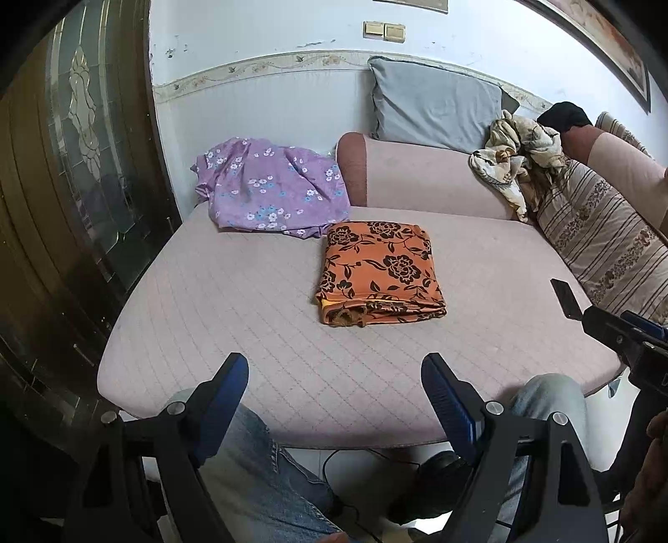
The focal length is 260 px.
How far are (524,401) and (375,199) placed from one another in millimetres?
728

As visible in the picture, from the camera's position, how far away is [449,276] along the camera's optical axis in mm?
576

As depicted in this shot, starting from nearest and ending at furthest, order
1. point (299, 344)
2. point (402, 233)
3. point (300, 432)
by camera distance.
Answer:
point (300, 432) → point (299, 344) → point (402, 233)

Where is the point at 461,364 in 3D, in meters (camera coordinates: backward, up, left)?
(-0.400, -0.143, -0.228)

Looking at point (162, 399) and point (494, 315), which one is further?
point (494, 315)

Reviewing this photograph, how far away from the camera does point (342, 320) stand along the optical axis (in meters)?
0.46

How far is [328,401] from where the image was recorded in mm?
362

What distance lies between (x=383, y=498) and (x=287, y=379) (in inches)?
19.28

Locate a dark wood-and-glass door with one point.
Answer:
[71, 176]

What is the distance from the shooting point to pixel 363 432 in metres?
0.33

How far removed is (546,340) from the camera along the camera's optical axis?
415 mm

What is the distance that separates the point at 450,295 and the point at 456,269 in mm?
105

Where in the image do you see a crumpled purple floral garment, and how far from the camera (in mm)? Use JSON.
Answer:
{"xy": [267, 188], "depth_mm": 721}

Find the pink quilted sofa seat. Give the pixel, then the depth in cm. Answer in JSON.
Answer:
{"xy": [259, 318], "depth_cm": 48.4}

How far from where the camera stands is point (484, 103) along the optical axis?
2.294ft

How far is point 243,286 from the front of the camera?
0.55 meters

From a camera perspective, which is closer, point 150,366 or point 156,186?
point 150,366

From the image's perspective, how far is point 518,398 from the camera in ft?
0.95

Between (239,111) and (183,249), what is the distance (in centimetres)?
64.9

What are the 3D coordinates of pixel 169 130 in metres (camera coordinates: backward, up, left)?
(-0.837, 0.703, 0.754)
